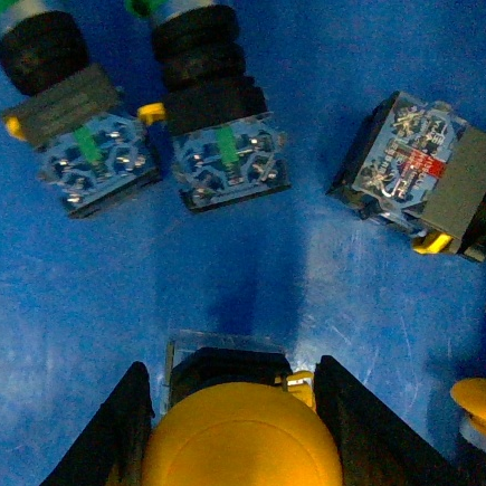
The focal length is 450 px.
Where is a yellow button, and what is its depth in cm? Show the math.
Location: (241, 475)
Edge pixels: (145, 459), (337, 459)
Size in pixels = 337 - 145 = 192 px
Real size ≈ 3.5 cm
Distance from the camera = focal length × real size / size in pixels = 450 × 3.5 / 192 = 8.2 cm
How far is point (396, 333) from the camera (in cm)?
17.0
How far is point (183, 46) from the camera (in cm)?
13.7
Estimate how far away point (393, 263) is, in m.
0.17
